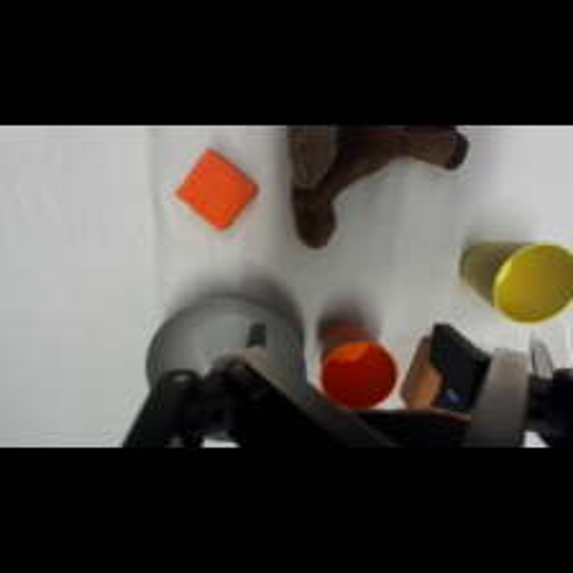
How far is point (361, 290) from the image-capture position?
0.37m

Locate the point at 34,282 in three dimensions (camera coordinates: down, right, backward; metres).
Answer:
(-0.009, -0.303, -0.371)

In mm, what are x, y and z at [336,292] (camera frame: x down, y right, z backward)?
(3, 59, -373)

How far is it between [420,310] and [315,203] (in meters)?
0.19

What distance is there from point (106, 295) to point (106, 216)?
95 millimetres

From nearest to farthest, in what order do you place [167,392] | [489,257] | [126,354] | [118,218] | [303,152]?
[167,392], [303,152], [489,257], [118,218], [126,354]

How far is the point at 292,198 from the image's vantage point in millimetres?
302

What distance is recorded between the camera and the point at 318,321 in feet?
1.25

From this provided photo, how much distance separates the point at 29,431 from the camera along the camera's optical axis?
42.7 centimetres

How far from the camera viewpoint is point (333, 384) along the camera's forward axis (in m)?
0.35

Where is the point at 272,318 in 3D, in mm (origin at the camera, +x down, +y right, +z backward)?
(32, -17, -348)

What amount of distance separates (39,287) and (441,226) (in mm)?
478

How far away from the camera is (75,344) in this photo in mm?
392

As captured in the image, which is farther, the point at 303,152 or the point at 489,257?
the point at 489,257

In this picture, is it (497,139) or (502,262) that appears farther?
(497,139)

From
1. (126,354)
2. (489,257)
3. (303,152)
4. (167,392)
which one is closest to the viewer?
(167,392)

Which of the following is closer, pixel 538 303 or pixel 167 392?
pixel 167 392

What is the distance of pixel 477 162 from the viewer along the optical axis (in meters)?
0.33

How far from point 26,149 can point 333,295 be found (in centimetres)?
37.2

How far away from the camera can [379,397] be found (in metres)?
0.33

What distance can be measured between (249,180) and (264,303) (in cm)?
14.3

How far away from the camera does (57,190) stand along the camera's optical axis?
13.48 inches

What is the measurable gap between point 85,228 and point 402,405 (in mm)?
451
